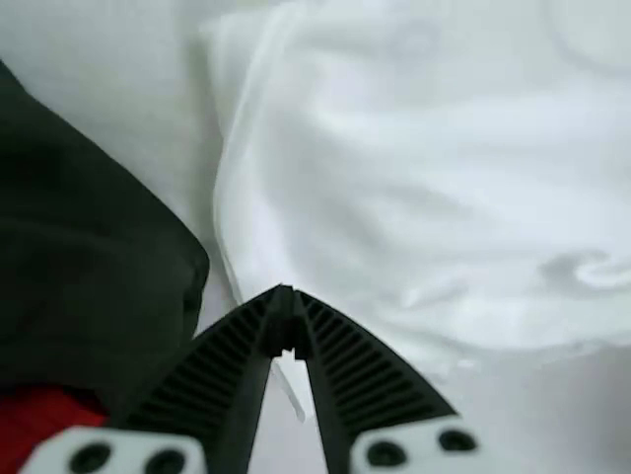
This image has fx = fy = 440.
From the camera's point of view, is pixel (259, 53) more than 58 mm away? yes
The red shirt near (39, 416) is less than 80 mm from camera, true? no
Distance of the dark shirt near (80, 268) from the lens? roughly 133 mm
Not the pixel distance, the real one: how far is the dark shirt near (80, 268) from the red shirt near (39, 416)? roughly 67 mm
distance camera pixel (577, 69) roughly 134 mm
